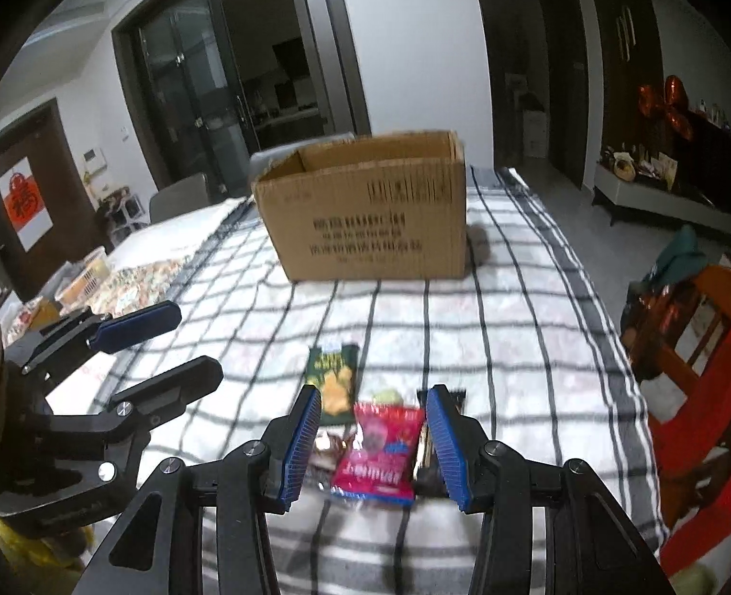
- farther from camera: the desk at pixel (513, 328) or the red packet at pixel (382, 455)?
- The farther one is the desk.
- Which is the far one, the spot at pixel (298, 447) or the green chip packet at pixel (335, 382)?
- The green chip packet at pixel (335, 382) lies farther out.
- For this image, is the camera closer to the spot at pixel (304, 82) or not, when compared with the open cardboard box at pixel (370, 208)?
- No
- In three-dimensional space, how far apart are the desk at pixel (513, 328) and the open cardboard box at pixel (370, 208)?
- Somewhere around 193mm.
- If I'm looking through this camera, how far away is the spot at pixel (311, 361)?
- Looks like 281mm.
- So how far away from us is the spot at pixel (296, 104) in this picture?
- 3196mm.
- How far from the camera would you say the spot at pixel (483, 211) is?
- Its depth is about 466mm.
